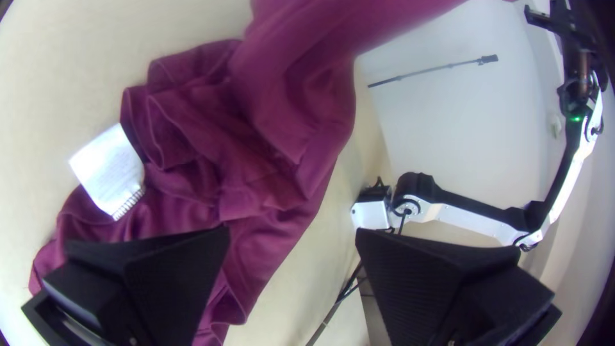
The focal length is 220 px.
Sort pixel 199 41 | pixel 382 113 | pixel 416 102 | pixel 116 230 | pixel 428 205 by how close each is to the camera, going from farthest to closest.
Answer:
pixel 382 113
pixel 416 102
pixel 428 205
pixel 199 41
pixel 116 230

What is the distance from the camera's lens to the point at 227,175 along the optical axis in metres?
0.171

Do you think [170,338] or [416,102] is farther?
[416,102]

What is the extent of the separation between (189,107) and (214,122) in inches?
1.00

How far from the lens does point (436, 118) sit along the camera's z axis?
1048 mm

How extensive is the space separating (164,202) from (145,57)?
0.417 feet

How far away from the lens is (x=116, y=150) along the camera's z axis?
0.114 metres

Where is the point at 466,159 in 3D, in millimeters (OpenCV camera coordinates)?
(1059, -110, 1035)

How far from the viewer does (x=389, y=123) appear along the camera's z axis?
49.81 inches

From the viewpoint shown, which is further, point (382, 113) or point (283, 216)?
point (382, 113)

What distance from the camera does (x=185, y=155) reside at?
0.501ft

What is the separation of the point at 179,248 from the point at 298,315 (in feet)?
0.806

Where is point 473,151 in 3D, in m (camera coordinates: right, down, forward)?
(1.079, -0.153, 0.983)

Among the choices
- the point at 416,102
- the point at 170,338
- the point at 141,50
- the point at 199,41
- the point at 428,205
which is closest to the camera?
the point at 170,338

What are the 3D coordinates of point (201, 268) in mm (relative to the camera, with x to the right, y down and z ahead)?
(-36, 36, 78)

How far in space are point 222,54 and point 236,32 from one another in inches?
2.18

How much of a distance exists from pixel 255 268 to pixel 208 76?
0.188m

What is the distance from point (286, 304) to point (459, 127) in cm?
130.3

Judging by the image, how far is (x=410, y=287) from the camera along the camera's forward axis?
6.1cm

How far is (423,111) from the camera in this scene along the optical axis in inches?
42.49

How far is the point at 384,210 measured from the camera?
35.8 centimetres

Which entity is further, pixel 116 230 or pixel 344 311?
pixel 344 311

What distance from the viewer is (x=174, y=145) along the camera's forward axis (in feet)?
0.483
